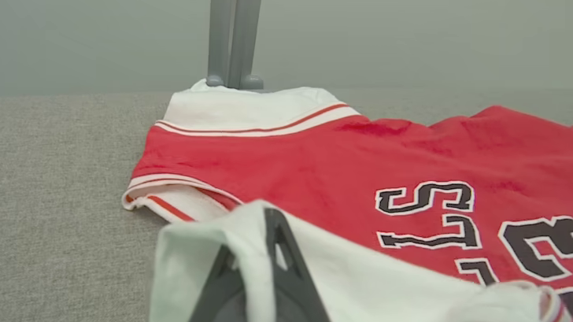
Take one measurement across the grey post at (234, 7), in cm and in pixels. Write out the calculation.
Physical size ≈ 7.8 cm
Edges: (210, 6), (260, 9)
Apparent size = sqrt((260 - 210)^2 + (9 - 6)^2) = 50 px
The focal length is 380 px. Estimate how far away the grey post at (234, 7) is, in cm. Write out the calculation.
Distance from the camera = focal length * physical size / apparent size = 380 * 7.8 / 50 = 59.3 cm
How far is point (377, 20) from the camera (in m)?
0.652
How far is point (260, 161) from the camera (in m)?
0.249
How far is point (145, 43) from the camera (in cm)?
58.1
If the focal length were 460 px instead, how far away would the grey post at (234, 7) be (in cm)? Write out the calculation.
Distance from the camera = focal length * physical size / apparent size = 460 * 7.8 / 50 = 71.8 cm
